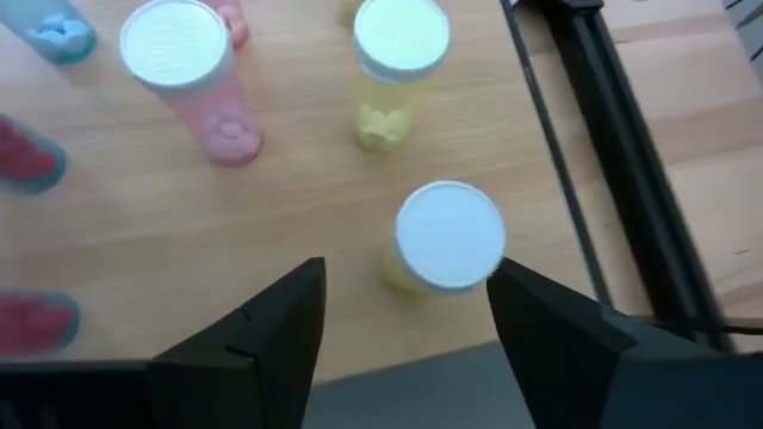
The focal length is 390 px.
How far apart are the fingertips and the yellow bottle? 2.4 centimeters
